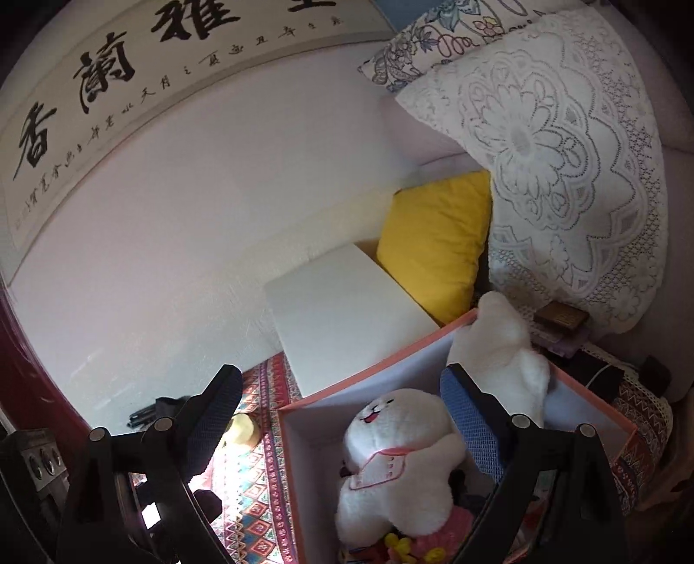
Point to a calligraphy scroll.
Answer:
(143,78)

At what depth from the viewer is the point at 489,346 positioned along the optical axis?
0.261 metres

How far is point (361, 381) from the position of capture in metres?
0.369

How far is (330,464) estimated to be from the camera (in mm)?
369

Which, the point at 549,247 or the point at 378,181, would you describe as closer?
the point at 549,247

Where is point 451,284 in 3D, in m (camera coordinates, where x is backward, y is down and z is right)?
(-0.538, -0.022, 0.234)

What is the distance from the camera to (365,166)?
765 mm

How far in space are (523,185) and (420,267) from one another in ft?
0.978

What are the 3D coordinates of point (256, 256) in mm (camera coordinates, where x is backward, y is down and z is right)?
(-760, -114, -251)

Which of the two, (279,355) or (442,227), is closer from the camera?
(442,227)

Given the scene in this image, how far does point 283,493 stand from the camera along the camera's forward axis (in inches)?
13.82

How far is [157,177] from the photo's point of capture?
0.594m

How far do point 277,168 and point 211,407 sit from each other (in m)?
0.754

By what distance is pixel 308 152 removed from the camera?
0.707m

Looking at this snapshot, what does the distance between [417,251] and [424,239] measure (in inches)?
1.36

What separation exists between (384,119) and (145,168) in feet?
2.433

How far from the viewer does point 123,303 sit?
2.153 feet

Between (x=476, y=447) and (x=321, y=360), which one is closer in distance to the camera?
(x=476, y=447)
